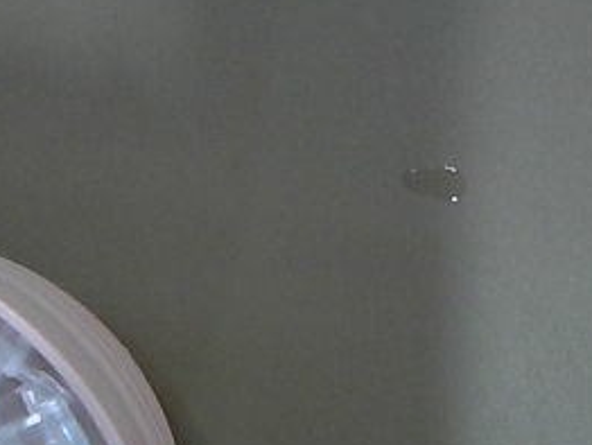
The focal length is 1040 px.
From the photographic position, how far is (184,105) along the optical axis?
0.366 metres

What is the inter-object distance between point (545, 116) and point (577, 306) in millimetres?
64

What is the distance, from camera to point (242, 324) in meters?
0.374

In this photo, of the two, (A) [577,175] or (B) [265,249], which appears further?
(B) [265,249]

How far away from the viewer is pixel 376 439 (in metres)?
0.368

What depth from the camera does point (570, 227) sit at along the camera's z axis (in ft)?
1.117

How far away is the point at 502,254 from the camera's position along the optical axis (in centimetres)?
34.8

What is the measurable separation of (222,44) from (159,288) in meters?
0.088

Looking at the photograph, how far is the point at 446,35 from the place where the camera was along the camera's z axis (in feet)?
1.116

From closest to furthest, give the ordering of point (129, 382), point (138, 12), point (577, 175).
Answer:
1. point (129, 382)
2. point (577, 175)
3. point (138, 12)

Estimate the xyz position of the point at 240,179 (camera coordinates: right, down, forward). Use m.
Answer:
(-0.019, -0.015, 0.365)

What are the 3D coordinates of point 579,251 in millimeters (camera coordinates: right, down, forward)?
(94, 10, 341)

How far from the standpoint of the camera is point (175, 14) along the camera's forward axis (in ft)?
1.186

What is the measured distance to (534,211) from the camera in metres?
0.343

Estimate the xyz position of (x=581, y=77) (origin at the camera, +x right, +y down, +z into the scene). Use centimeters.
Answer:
(9.3, -4.7, 33.2)

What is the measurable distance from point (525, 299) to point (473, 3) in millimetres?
101

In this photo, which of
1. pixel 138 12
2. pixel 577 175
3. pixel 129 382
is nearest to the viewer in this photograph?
pixel 129 382

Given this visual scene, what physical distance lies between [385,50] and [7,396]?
6.20 inches

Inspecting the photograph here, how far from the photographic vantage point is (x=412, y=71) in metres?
0.345

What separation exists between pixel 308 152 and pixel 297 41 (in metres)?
0.038

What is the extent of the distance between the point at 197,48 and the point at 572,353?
6.45 inches

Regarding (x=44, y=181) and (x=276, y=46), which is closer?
(x=276, y=46)

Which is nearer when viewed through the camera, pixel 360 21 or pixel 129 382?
pixel 129 382
